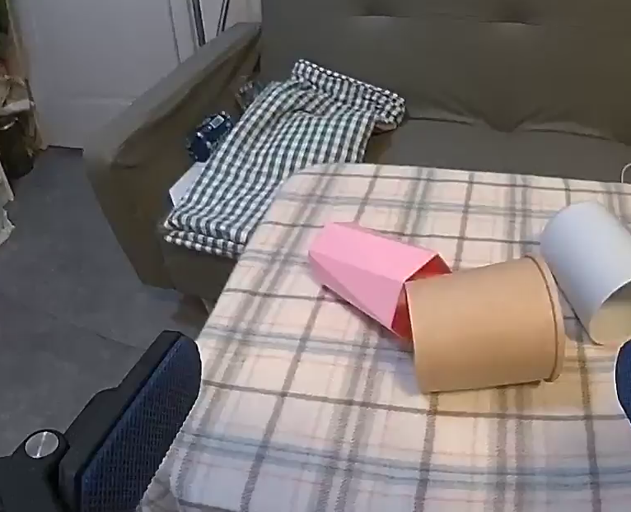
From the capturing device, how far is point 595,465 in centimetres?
26.3

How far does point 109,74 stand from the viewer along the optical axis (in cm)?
156.0

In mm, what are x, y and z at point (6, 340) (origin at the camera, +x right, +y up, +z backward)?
(-795, -234, -1108)

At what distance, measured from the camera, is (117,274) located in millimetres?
1264

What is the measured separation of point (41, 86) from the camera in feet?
5.648

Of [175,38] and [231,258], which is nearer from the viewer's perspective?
[231,258]

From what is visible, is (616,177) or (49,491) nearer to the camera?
(49,491)

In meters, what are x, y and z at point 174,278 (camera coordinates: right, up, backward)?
(-0.271, -0.047, -0.945)

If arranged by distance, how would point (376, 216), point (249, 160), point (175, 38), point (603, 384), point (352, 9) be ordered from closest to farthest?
point (603, 384) → point (376, 216) → point (249, 160) → point (352, 9) → point (175, 38)

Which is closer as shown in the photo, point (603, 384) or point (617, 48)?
point (603, 384)

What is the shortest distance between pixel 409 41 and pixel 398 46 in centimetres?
2.8

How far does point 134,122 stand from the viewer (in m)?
0.885

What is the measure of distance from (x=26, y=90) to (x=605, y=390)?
7.031 ft

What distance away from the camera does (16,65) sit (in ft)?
5.581

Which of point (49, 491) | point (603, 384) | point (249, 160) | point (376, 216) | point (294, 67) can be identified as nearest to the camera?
point (49, 491)

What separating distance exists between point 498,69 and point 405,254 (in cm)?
79.5

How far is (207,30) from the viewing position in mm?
1253

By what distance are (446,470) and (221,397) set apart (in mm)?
159

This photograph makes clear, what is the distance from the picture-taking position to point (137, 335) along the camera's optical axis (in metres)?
1.093

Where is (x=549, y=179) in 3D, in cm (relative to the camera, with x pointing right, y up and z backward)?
(25.3, 8.1, -50.5)

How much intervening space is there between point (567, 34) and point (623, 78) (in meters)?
0.153

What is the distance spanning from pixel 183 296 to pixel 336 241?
2.791 feet

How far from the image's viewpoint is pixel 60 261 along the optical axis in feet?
4.371
